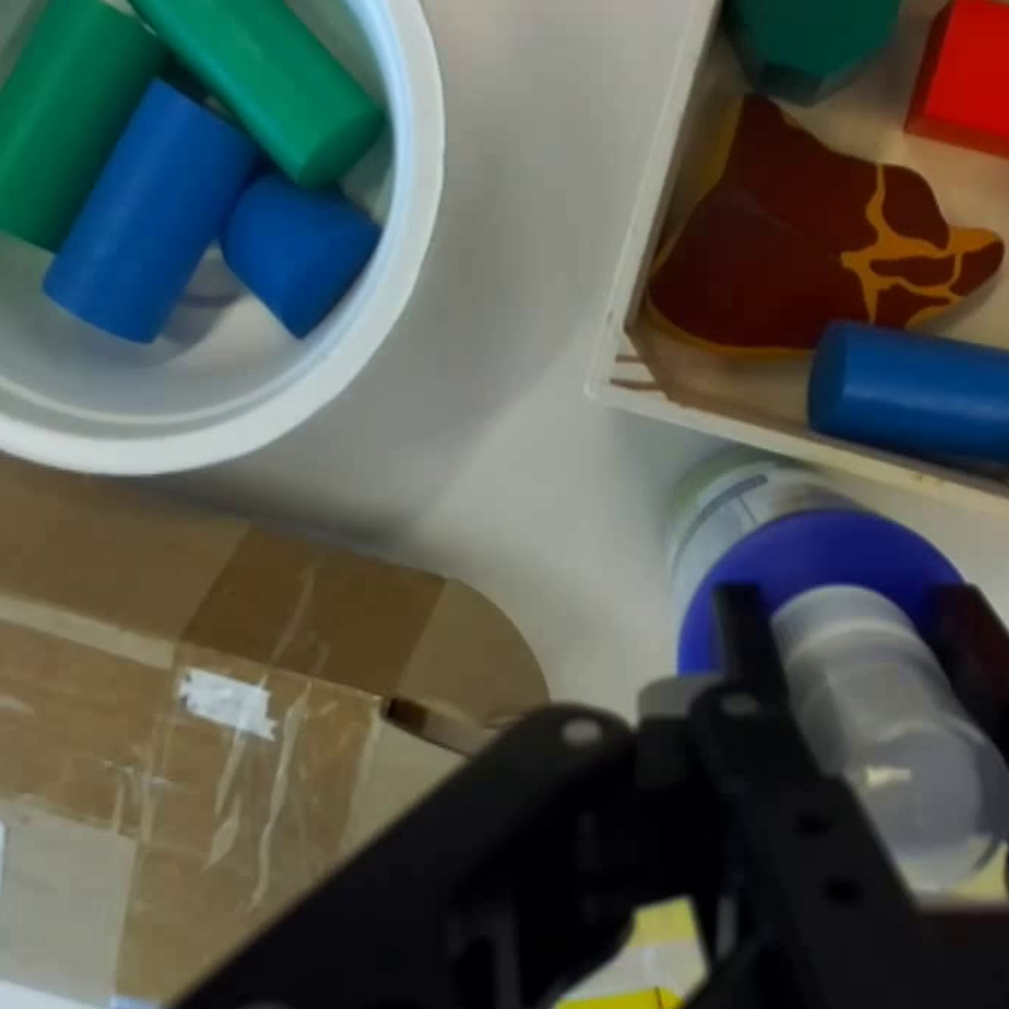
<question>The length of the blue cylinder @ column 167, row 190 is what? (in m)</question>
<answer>My estimate is 0.060 metres.</answer>
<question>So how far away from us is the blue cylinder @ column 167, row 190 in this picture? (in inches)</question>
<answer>Depth: 10.6 inches.</answer>
